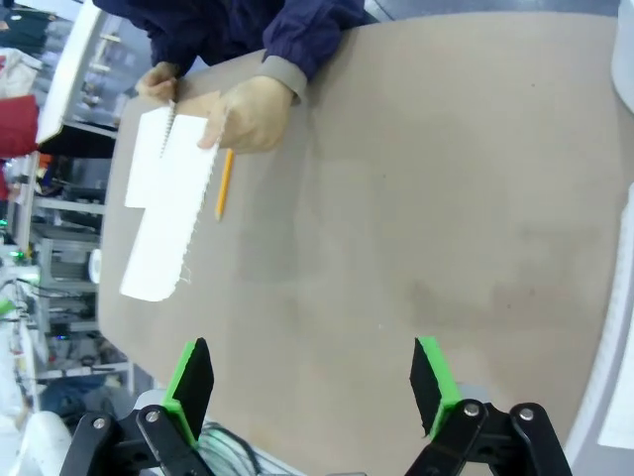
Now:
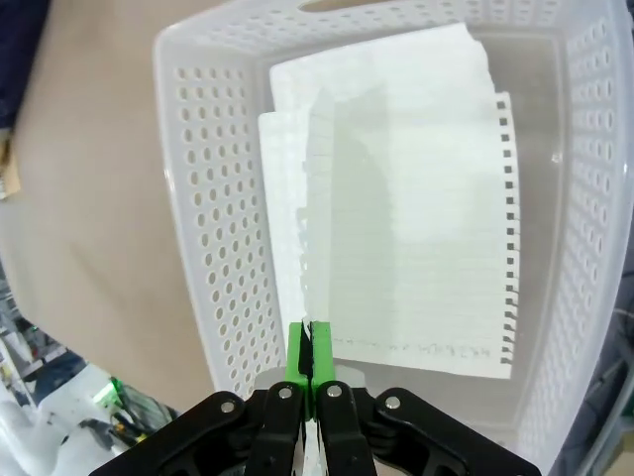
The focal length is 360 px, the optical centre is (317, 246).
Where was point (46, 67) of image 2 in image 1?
[321, 102]
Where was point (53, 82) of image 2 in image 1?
[336, 124]
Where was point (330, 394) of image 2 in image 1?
on the gripper
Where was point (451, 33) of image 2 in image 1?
out of view
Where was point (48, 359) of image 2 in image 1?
[68, 374]
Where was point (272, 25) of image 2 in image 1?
out of view
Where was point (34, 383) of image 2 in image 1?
[43, 389]
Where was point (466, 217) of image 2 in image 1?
out of view
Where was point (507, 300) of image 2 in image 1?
out of view
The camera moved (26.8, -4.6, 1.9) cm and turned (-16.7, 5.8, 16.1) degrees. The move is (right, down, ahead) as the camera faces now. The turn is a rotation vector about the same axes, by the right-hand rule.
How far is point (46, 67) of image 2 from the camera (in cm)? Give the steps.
Same point in image 1: (321, 102)
Lens distortion: too large to triangulate
Estimated depth ≈ 34.5 cm
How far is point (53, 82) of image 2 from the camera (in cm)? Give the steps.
Same point in image 1: (336, 124)
Lens distortion: too large to triangulate
Estimated depth ≈ 34.2 cm
